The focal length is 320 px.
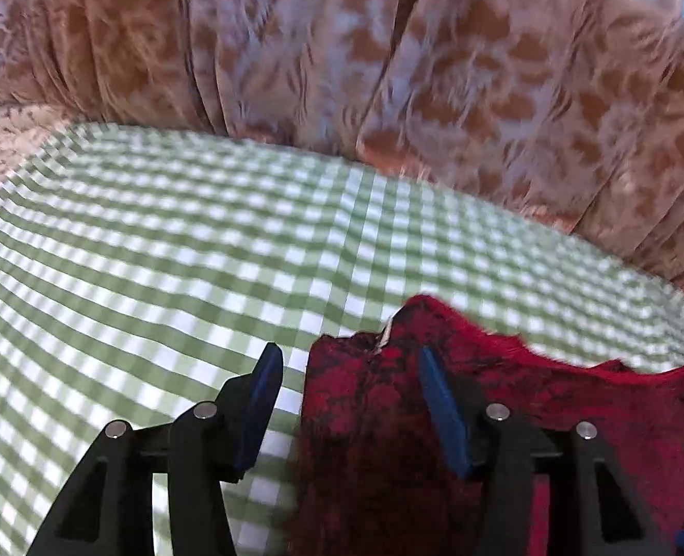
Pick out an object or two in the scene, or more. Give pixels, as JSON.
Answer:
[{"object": "red garment", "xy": [580, 413]}]

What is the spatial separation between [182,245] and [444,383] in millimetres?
229

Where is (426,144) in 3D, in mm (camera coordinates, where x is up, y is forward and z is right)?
(179, 388, 112)

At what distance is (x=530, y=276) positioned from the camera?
0.976 ft

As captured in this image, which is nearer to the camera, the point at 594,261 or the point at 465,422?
the point at 465,422

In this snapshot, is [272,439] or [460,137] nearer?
[272,439]

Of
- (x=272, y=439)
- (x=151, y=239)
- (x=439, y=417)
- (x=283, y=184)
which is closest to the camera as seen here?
(x=439, y=417)

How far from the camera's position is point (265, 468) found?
0.482 ft

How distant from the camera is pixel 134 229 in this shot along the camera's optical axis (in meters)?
0.244

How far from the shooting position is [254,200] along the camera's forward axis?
29.1 centimetres

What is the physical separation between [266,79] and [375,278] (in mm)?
270

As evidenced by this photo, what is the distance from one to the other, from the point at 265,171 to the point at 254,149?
0.178 feet

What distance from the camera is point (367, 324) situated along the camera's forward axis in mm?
227

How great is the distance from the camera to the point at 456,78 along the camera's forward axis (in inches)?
11.82

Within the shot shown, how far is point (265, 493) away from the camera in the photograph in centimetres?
13.7

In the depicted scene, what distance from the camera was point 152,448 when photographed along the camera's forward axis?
64 millimetres

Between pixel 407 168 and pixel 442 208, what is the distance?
9.1 cm

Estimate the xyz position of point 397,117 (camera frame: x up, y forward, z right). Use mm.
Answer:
(199, 354, 68)
